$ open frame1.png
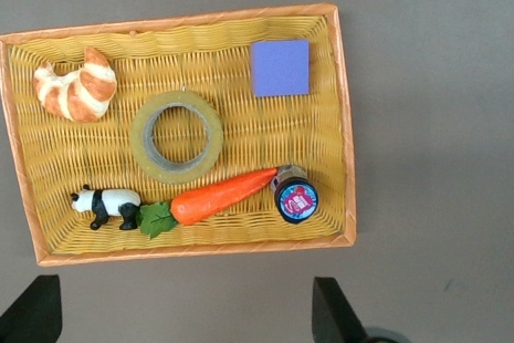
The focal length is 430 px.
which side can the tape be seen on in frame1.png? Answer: left
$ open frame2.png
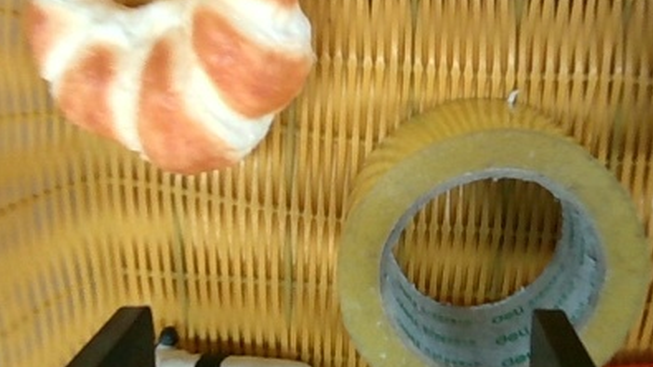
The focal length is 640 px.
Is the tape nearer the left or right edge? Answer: right
